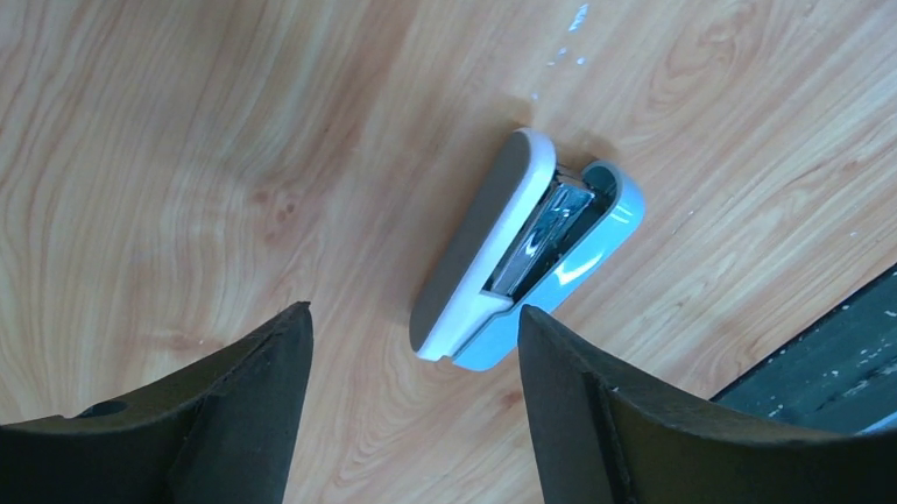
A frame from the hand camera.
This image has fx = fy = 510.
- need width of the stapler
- approx. 49 mm
